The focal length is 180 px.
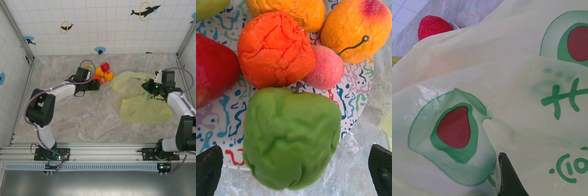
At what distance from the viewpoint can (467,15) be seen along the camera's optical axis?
0.36 metres

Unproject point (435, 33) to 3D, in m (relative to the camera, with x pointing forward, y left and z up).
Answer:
(0.332, 0.100, 0.120)

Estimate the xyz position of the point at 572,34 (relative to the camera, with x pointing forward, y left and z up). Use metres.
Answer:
(0.187, -0.087, 0.067)

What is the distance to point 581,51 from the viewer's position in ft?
0.59

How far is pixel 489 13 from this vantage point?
31.1 cm

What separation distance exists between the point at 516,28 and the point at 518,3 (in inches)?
1.69

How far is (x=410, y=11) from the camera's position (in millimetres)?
553

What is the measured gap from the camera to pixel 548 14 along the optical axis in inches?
8.31

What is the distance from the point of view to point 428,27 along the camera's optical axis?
33.2 cm

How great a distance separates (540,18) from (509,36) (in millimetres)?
45

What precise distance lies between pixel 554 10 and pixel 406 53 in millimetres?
486

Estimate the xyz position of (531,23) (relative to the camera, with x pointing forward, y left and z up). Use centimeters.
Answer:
(22.3, -5.2, 9.3)

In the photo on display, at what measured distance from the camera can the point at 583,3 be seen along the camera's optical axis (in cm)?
18.9

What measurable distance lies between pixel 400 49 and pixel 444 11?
26.7 centimetres

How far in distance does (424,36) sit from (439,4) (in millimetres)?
158

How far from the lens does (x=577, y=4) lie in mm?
192

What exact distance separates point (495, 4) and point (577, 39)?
0.570ft

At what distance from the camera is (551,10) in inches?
8.31
